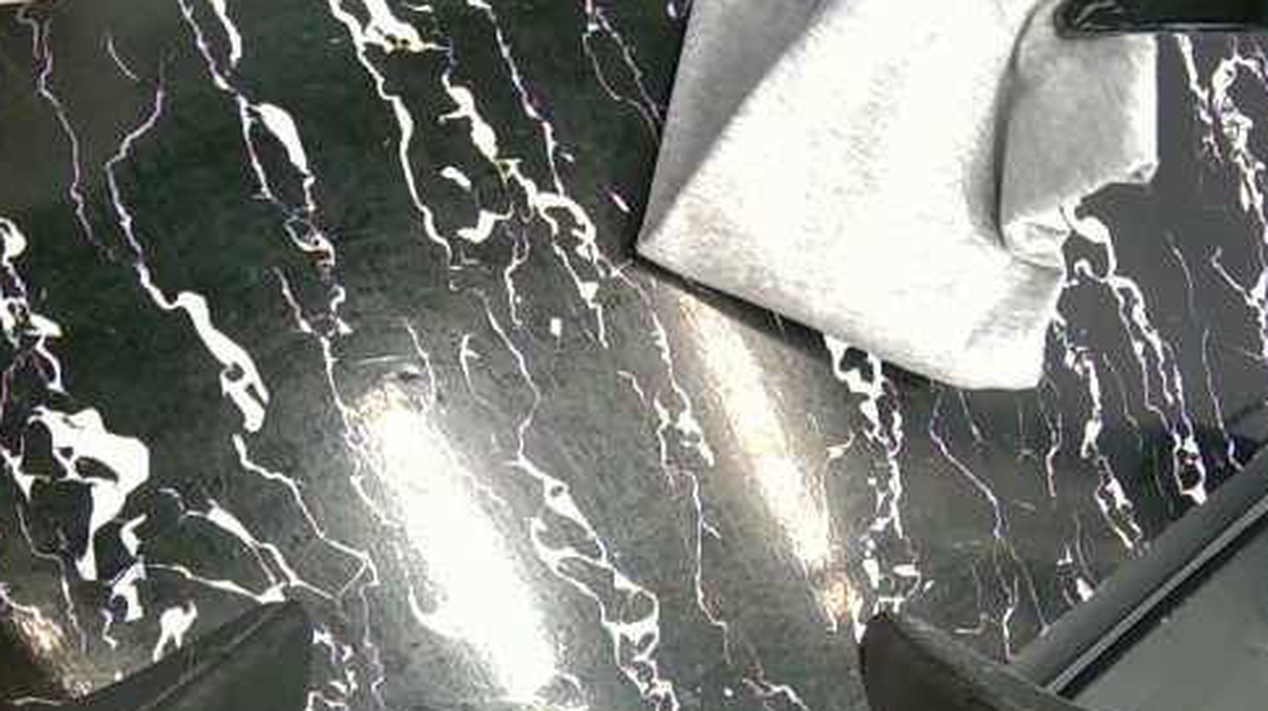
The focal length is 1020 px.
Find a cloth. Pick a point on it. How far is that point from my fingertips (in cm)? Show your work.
Where the fingertips would meet: at (586, 638), depth ≈ 14.9 cm
Cloth: at (884, 142), depth ≈ 43.1 cm
Ahead = object depth − fingertip depth = 43.1 − 14.9 = 28.2 cm
Right of the fingertips ≈ 12.3 cm
Down from the fingertips ≈ -17.4 cm
Distance = √(ahead² + right² + down²) = √(28.2² + 12.3² + (-17.4)²) = 35.3 cm
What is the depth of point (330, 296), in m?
0.371
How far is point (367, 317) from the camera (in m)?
0.377
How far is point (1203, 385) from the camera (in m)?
0.576
